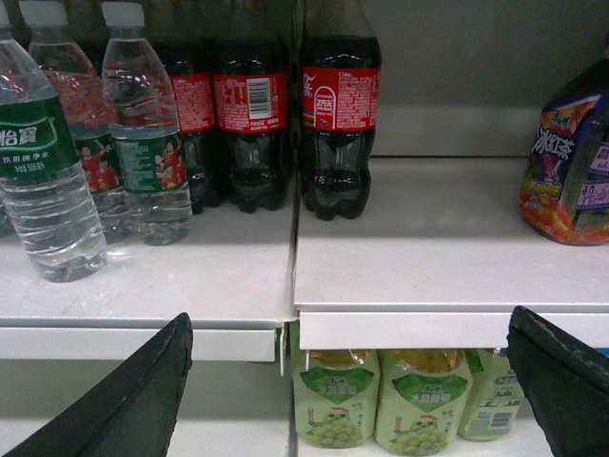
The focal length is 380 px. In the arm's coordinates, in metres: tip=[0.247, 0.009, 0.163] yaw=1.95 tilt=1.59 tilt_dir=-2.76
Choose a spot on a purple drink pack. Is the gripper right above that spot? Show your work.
Purple drink pack: at (571, 167)
Going straight down, the gripper lands: below the image
Gap right in the image ≈ 0.233 m
Gap up in the image ≈ 0.273 m
Image right, in the arm's axes = (cos(yaw), sin(yaw)) = (cos(1.95), sin(1.95)) = (-0.370, 0.929)
Image up, in the arm's axes = (-sin(yaw), cos(yaw)) = (-0.929, -0.370)
Move = gap right × image right + gap up × image up = 0.233 × (-0.370, 0.929) + 0.273 × (-0.929, -0.370) = (-0.340, 0.115) m
Goal = tip + move = (0.247, 0.009) + (-0.340, 0.115) = (-0.093, 0.124) m
Length of the move = √((-0.340)² + 0.115²) = 0.359 m
Lined up (within 0.02 m)? 0.359 ≥ 0.02, so no
